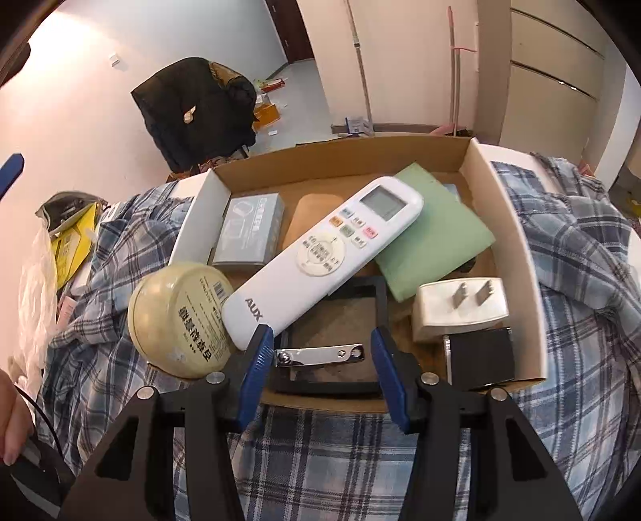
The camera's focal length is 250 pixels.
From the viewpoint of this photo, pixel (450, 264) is 12.5 centimeters away.
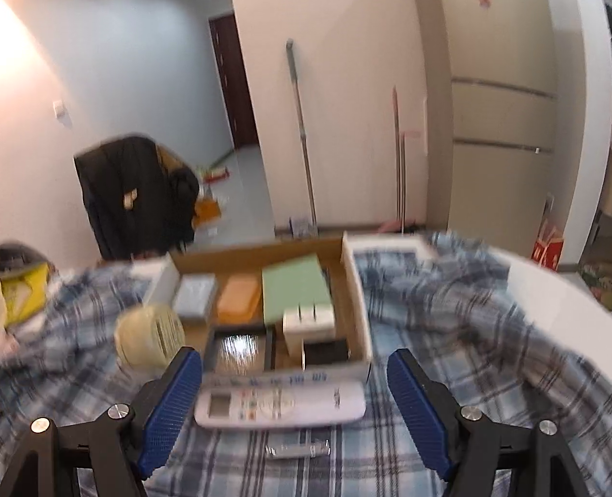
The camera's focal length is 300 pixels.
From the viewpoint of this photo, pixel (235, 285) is 34.5 centimeters away.
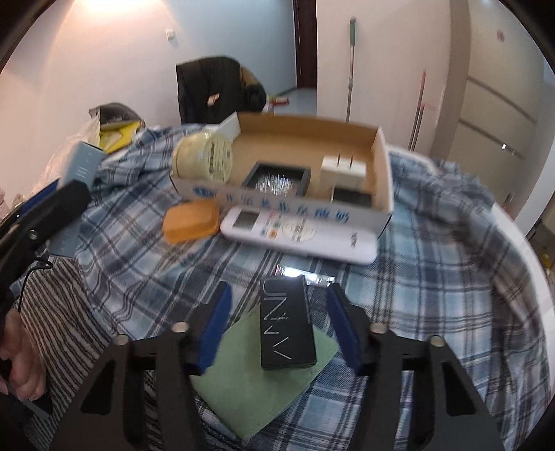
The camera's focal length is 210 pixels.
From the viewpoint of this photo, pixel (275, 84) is 296.1 centimeters away.
